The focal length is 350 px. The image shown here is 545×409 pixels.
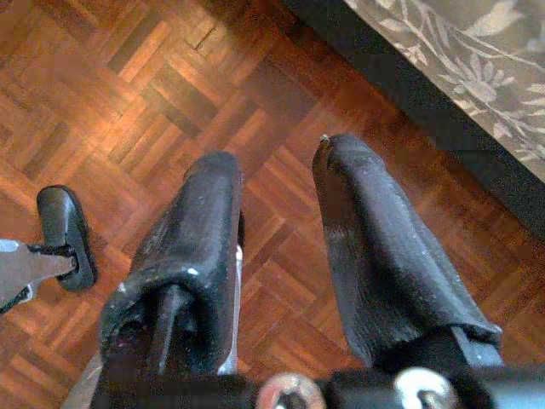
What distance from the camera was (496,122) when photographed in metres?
0.440

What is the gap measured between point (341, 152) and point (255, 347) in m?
0.721

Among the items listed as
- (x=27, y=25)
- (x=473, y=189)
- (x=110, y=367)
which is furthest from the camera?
(x=473, y=189)

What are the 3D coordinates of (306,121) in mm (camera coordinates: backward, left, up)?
(-668, -73, 158)

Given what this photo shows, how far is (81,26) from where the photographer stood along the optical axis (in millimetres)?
614

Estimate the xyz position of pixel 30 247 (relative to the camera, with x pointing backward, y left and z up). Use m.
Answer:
(-0.464, 0.330, -0.063)

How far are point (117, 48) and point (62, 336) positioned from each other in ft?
1.898

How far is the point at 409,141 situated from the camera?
683 mm

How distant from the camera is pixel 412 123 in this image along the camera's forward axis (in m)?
0.670

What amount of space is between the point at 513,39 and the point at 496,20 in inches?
1.02

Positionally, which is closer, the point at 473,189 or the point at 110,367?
the point at 110,367

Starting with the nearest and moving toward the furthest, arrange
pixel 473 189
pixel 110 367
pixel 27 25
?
pixel 110 367
pixel 27 25
pixel 473 189

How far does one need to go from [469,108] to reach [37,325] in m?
0.856

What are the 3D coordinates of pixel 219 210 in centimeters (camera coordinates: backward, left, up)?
(-6.5, 1.0, -0.2)

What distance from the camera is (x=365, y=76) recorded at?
636 mm

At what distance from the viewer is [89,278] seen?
65.0cm

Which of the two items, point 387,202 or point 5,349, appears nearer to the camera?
point 387,202

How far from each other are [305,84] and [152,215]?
39.2cm

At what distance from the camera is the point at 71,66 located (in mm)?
624

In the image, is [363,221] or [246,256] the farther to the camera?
[246,256]

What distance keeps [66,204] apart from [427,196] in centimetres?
71.5

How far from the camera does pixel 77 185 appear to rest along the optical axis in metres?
0.653

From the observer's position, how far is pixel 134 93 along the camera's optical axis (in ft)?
2.091
